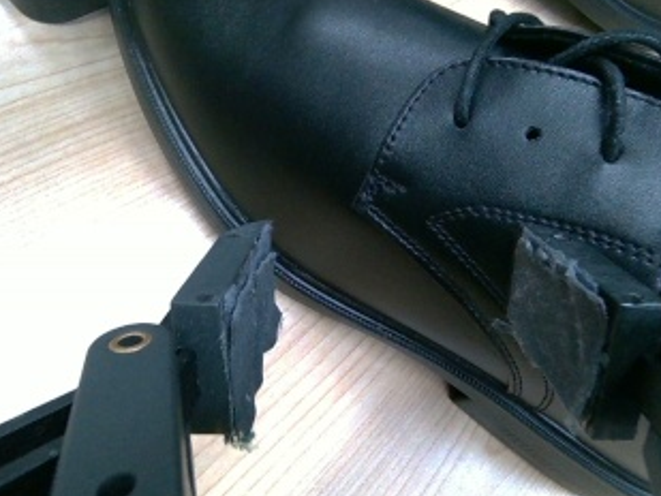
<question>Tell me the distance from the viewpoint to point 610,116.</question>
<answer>3.5 inches</answer>
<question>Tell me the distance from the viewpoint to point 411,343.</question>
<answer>5.6 inches</answer>
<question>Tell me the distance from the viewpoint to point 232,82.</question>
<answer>5.2 inches</answer>
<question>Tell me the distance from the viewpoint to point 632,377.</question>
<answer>2.8 inches</answer>
